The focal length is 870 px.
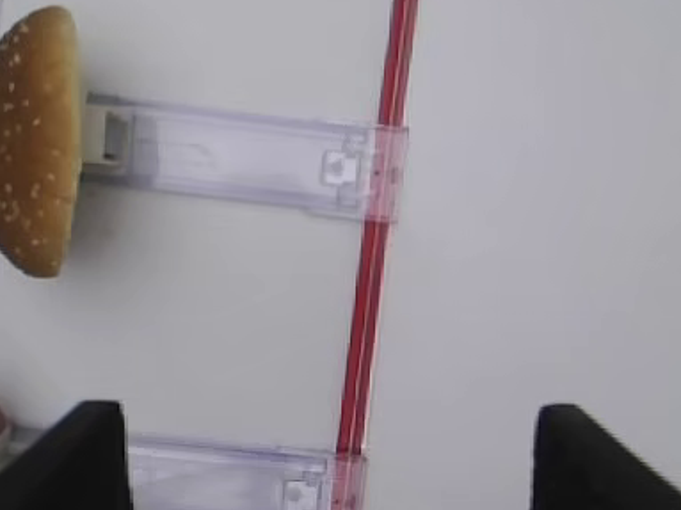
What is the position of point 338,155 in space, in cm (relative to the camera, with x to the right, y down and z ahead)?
(-0.1, -4.0, 34.5)

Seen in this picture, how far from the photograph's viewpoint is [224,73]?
34.0cm

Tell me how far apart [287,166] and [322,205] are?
21mm

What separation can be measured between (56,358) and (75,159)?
11.5cm

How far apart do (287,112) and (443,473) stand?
16.0cm

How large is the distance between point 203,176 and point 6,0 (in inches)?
3.95

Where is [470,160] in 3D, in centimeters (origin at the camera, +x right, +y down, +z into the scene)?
(5.2, -3.8, 34.9)

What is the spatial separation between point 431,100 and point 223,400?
14.7 cm

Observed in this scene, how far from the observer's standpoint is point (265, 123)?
343mm

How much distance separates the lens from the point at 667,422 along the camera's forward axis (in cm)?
36.3

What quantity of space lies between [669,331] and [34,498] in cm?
31.7

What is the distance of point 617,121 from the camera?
0.352m

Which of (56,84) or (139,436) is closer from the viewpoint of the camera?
(56,84)

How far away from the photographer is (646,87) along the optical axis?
351mm

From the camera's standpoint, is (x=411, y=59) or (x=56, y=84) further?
(x=411, y=59)

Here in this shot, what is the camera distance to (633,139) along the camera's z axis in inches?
13.89

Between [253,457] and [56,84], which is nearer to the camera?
[56,84]

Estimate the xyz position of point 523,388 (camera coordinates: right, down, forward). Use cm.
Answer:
(7.5, 5.4, 35.8)

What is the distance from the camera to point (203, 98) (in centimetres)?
34.0

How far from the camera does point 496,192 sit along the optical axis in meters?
0.351

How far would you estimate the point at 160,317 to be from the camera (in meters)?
0.346
